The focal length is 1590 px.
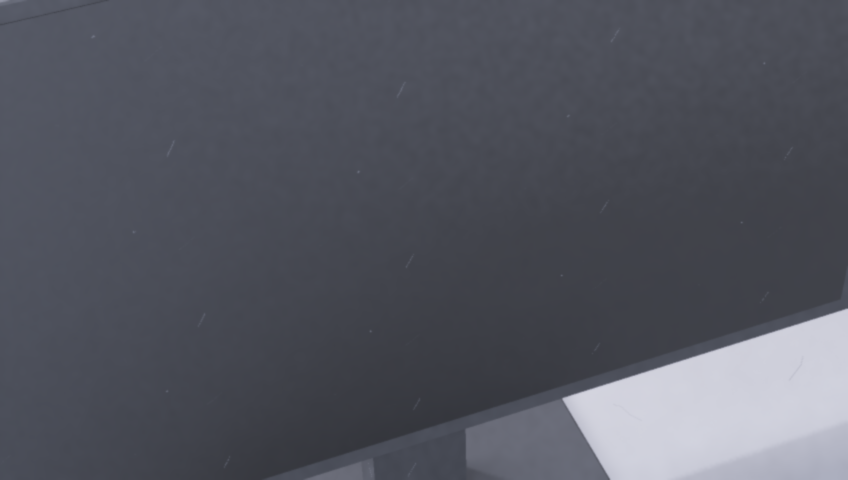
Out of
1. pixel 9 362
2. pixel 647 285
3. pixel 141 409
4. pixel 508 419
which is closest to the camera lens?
pixel 9 362

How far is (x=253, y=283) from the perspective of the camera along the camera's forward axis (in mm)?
746

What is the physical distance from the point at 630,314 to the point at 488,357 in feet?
0.27

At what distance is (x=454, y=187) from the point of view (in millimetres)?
753

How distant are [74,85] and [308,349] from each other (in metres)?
0.21

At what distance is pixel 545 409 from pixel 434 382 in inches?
6.09

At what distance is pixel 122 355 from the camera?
0.74 metres

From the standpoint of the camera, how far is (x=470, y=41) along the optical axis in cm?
70.0

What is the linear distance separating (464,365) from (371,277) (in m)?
0.10

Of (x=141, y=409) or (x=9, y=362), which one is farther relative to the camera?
(x=141, y=409)

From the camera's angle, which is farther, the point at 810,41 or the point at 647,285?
the point at 647,285

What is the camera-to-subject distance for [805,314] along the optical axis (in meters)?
0.92

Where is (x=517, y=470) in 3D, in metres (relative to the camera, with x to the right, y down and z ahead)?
(0.055, 0.136, 0.941)

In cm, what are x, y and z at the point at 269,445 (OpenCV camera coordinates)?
(-8.0, 10.6, 82.4)

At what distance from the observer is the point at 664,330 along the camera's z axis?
88.2 cm

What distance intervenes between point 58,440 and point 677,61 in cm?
34.7

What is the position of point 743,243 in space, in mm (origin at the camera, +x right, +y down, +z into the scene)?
(172, 2, 859)

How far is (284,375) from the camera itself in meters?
0.79

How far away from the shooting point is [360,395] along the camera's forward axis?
82.4 centimetres

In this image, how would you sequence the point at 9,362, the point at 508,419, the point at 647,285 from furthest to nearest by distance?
the point at 508,419
the point at 647,285
the point at 9,362

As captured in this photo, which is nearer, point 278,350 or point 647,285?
point 278,350

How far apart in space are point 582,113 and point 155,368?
0.24 meters

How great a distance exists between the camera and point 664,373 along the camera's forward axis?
1007 millimetres
